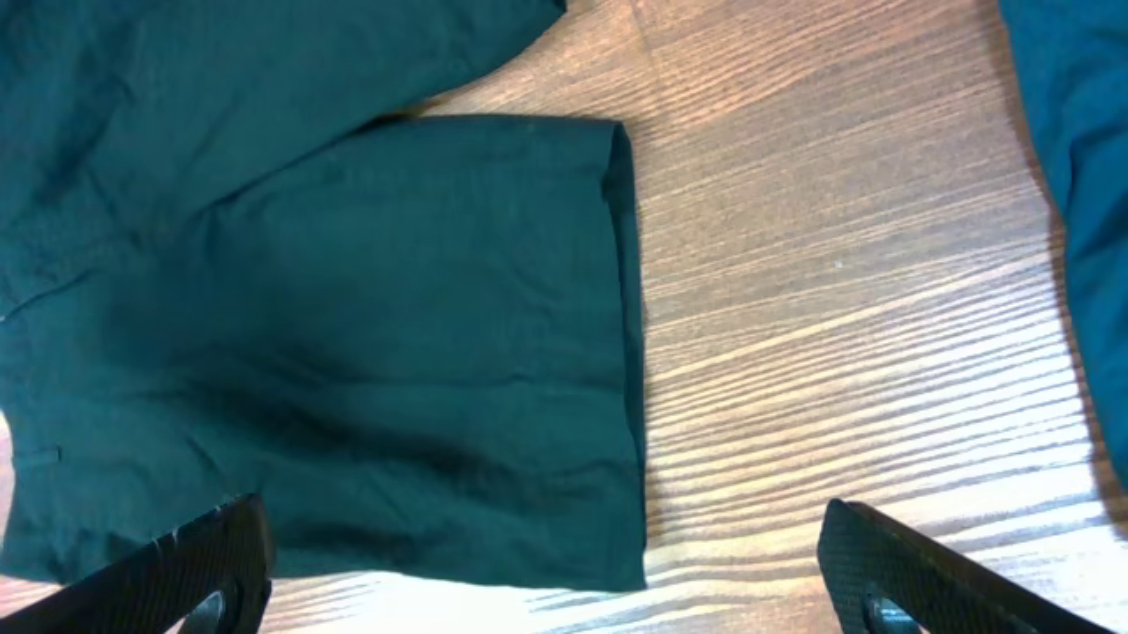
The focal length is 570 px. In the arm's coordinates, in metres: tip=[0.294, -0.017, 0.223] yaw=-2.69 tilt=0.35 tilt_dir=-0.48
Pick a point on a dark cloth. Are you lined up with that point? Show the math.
Dark cloth: at (323, 296)
Going straight down, the gripper lands at: (650, 317)
Offset right in the image: about -0.208 m
Offset up in the image: about 0.006 m
Image right, in the arm's axes = (cos(yaw), sin(yaw)) = (cos(-2.69), sin(-2.69)) = (-0.900, -0.436)
Image up, in the arm's axes = (-sin(yaw), cos(yaw)) = (0.436, -0.900)
Move = offset right * image right + offset up * image up = -0.208 * (-0.900, -0.436) + 0.006 * (0.436, -0.900) = (0.190, 0.085) m
New position = tip + move = (0.294, -0.017) + (0.190, 0.085) = (0.484, 0.068) m
Distance to move = sqrt(0.190^2 + 0.085^2) = 0.208 m
Lined up (within 0.02 m)? 0.208 >= 0.02, so no
